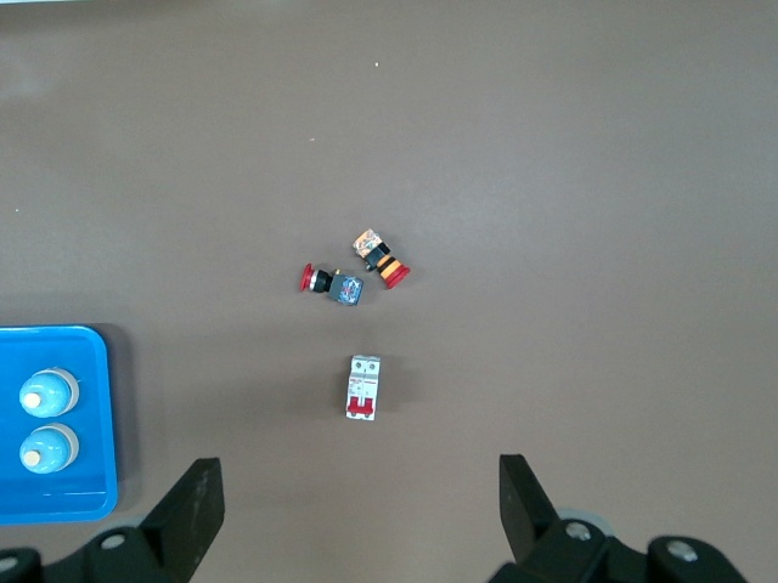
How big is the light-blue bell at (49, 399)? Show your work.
Real size ≈ 6.1 cm
Opposite edges: (49, 369), (49, 417)
Apparent size = 417 − 369 = 48 px
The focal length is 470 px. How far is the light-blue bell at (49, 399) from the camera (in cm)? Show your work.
Distance = focal length × real size / apparent size = 470 × 6.1 / 48 = 59.7 cm
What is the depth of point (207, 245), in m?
0.626
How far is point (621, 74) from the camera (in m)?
0.611
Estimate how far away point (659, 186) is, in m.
0.621
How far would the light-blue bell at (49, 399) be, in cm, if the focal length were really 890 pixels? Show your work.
Distance = focal length × real size / apparent size = 890 × 6.1 / 48 = 113.1 cm
